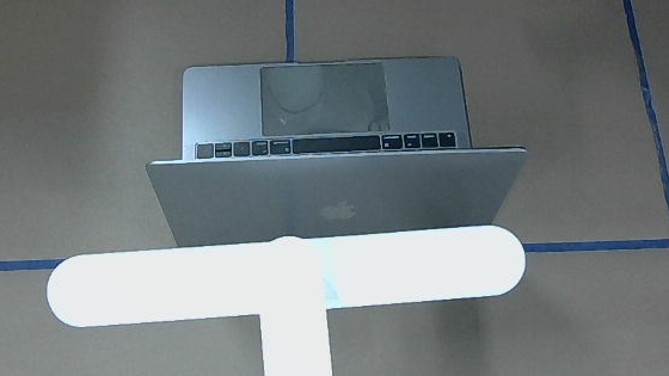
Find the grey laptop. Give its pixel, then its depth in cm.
(284, 148), 87.2 cm
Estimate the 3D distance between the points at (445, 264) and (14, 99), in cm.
59.7
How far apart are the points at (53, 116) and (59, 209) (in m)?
0.107
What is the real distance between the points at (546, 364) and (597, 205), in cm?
18.1
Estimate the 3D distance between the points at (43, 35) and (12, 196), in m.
0.195
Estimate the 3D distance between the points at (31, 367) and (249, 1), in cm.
45.9
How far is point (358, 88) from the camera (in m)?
0.908
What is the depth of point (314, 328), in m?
0.452
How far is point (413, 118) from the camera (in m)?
0.894
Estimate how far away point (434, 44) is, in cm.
94.3
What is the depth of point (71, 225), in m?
0.841
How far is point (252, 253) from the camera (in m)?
0.476
